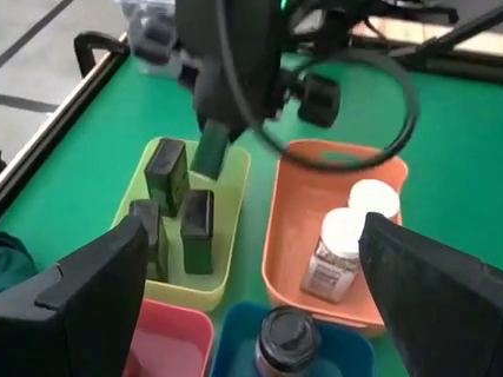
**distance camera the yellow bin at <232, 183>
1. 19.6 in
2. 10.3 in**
1

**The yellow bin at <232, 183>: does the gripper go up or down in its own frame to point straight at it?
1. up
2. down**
2

